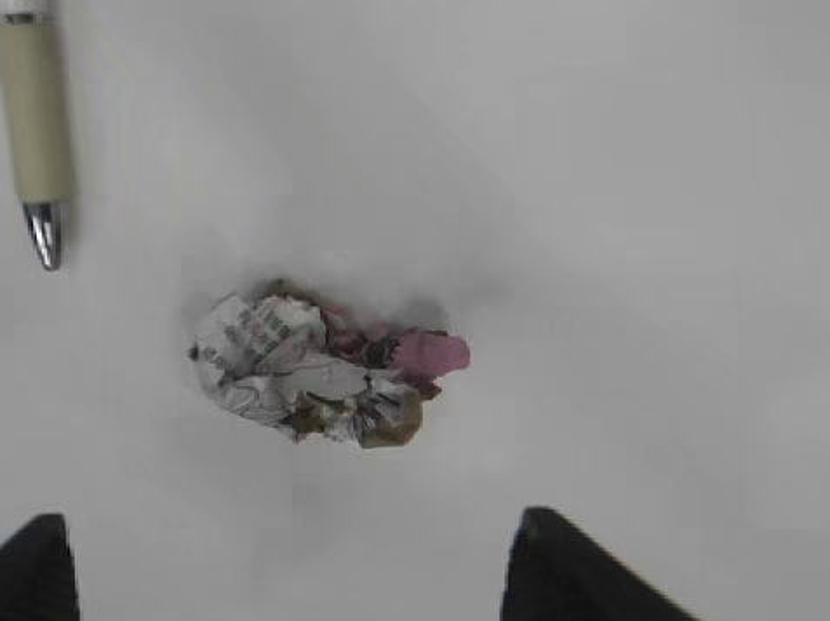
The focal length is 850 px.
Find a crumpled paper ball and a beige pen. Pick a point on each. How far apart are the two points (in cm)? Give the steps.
Crumpled paper ball: at (321, 367), depth ~ 19.3 cm
Beige pen: at (28, 122), depth ~ 18.6 cm
Gap across the image ~ 8.3 cm
Depth gap = 19.3 - 18.6 = 0.7 cm
Total distance = sqrt(gap across the image**2 + depth gap**2) = sqrt(8.3**2 + 0.7**2) = 8.3 cm
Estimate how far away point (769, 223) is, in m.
0.200
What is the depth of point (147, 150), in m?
0.197
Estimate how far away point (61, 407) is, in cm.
21.4
